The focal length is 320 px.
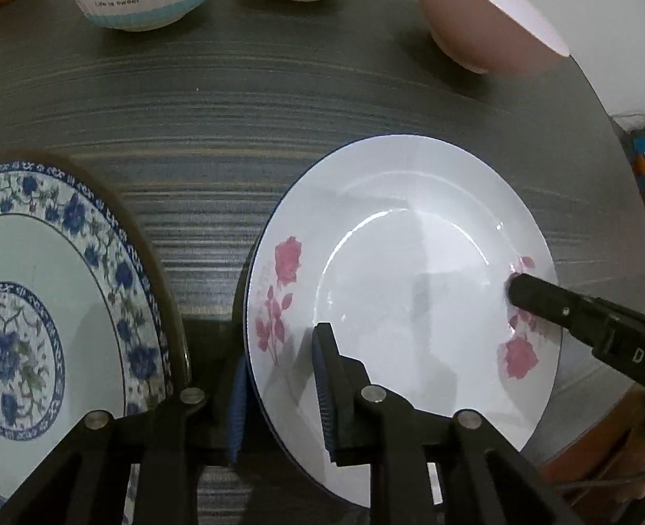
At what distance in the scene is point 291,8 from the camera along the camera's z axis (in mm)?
188

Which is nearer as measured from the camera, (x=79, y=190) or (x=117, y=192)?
(x=79, y=190)

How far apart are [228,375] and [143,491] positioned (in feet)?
0.149

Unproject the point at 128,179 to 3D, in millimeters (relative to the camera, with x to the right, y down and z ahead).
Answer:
(-89, -38, 126)

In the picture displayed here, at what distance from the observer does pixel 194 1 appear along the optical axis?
138 millimetres

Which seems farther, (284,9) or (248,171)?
(284,9)

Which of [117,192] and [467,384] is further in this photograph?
[467,384]

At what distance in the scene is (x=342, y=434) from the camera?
69 millimetres

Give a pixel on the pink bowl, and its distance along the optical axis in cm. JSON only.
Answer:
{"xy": [479, 23], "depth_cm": 14.3}

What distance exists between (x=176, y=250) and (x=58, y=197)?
0.198ft

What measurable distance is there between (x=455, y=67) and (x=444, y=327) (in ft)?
0.707

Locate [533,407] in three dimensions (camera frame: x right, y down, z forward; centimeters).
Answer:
(11.7, 7.8, 13.4)

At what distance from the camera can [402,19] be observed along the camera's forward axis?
0.223 m

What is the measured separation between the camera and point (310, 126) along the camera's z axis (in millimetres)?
160

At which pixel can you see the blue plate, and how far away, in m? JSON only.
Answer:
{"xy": [15, 315], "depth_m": 0.090}

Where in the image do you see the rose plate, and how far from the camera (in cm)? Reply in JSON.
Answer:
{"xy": [406, 284], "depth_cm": 14.5}

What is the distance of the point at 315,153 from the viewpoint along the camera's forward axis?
0.513 feet

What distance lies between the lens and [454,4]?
0.142 meters

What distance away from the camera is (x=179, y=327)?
0.106 meters

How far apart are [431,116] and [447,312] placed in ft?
0.417
